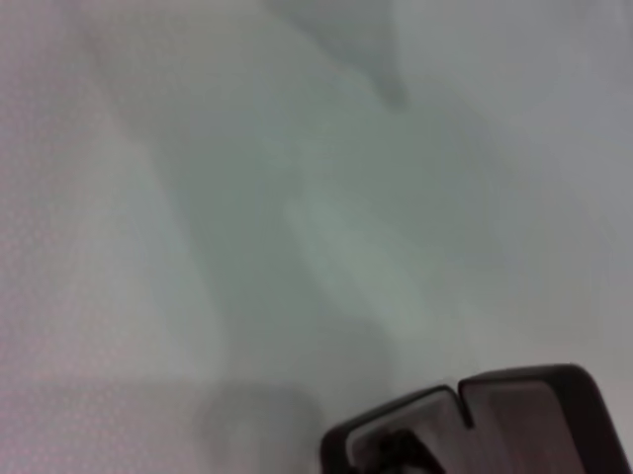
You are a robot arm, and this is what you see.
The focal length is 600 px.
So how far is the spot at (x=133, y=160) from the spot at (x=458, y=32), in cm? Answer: 23.7 cm.
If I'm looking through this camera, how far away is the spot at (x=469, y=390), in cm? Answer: 22.6 cm.
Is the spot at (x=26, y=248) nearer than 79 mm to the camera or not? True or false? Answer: False.
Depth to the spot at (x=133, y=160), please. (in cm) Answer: 20.5 cm.
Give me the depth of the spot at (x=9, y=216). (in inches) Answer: 6.9 in.
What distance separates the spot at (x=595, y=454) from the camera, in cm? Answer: 17.9 cm.
